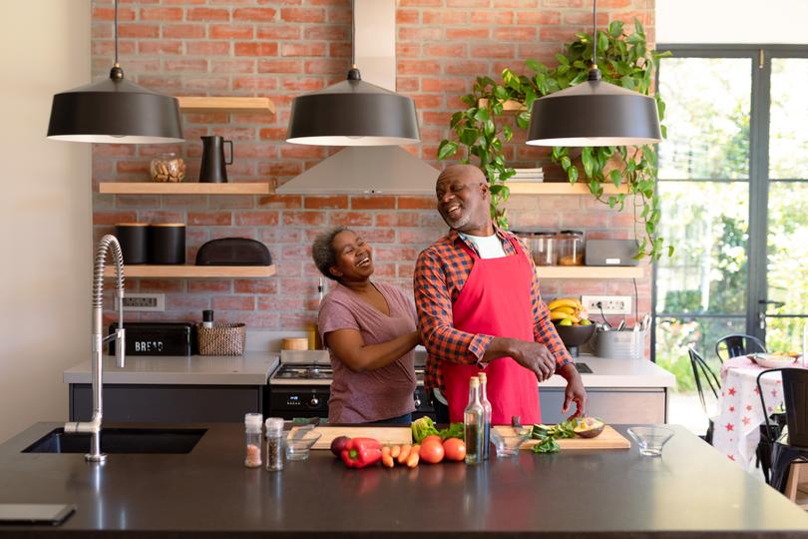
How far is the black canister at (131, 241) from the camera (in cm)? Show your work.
Edges: (131, 223), (131, 264)
Physical span ≈ 19.8 cm
Span in pixels = 264 − 223 = 41 px
Focal length ≈ 950 px
Depth = focal length × physical span / span in pixels = 950 × 19.8 / 41 = 458.8 cm
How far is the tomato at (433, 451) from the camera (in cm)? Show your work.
Edges: (431, 436), (431, 464)
Physical span ≈ 7.3 cm
Span in pixels = 464 − 436 = 28 px
Depth = focal length × physical span / span in pixels = 950 × 7.3 / 28 = 247.7 cm
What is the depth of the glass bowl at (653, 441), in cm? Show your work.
Edges: (627, 432), (674, 432)
Physical span ≈ 13.0 cm
Span in pixels = 674 − 627 = 47 px
Depth = focal length × physical span / span in pixels = 950 × 13.0 / 47 = 262.8 cm
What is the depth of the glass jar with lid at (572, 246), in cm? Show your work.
Edges: (570, 230), (570, 266)
Physical span ≈ 17.6 cm
Span in pixels = 266 − 230 = 36 px
Depth = focal length × physical span / span in pixels = 950 × 17.6 / 36 = 464.4 cm
